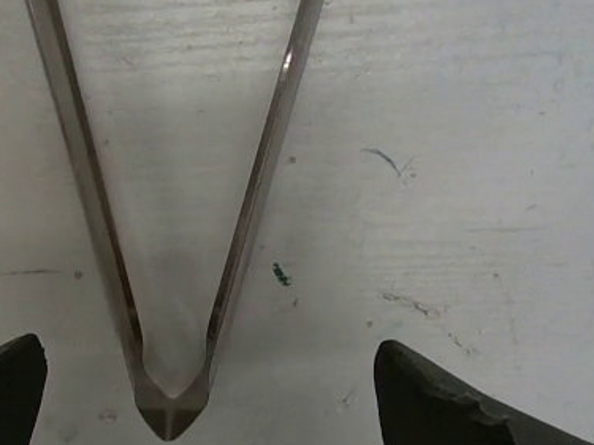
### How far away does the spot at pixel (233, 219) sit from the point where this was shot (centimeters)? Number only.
18.5

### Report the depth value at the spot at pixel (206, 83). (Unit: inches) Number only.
6.9

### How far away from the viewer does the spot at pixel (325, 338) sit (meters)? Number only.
0.197

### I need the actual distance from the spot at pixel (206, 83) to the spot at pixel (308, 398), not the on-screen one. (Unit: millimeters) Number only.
103

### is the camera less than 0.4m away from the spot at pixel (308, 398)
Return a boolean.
true

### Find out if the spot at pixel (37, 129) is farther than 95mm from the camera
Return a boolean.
true

